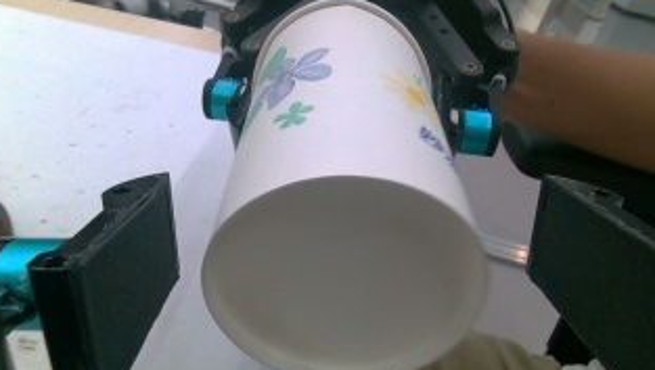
[INFO] range to the spot at [386, 299]: 88 mm.
[INFO] depth of the spot at [356, 331]: 93 mm.
[INFO] 3D distance between the spot at [264, 124] and the spot at [356, 331]: 48 mm.
